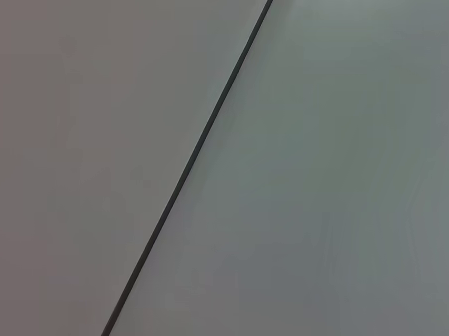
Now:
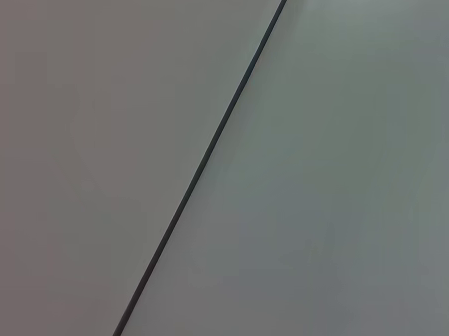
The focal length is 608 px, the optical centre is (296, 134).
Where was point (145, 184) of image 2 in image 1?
[134, 179]
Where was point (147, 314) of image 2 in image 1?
[137, 309]
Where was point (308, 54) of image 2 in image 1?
[297, 49]
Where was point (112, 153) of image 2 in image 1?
[101, 148]
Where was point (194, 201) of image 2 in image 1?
[184, 196]
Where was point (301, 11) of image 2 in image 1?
[290, 5]
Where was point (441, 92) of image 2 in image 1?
[430, 86]
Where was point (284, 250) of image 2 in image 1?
[274, 244]
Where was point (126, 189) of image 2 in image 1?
[115, 184]
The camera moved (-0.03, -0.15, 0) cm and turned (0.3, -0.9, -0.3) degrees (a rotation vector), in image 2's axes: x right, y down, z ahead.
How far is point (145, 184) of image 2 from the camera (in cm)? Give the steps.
In image 1: (134, 179)
Lens distortion: small
Without the rotation = (134, 179) rotated by (-0.3, 0.9, 0.3) degrees = (144, 181)
Shift in y = 181 - 184 = -3 px, too small to triangulate
Estimated depth: about 37.4 cm
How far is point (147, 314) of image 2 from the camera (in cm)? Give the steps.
In image 1: (137, 309)
Lens distortion: small
Without the rotation = (137, 309) rotated by (-0.3, 0.9, 0.3) degrees = (146, 311)
Shift in y = 311 - 314 = -3 px, too small to triangulate
Estimated depth: about 35.6 cm
